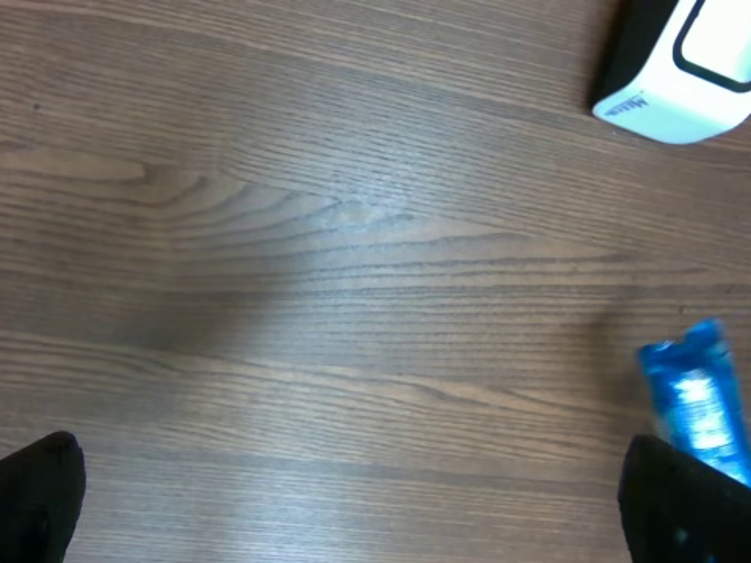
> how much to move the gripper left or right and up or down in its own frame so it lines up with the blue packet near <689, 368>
8.9 inches right, 4.9 inches down
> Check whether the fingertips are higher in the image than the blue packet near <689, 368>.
no
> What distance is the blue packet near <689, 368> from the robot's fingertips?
12.9 inches
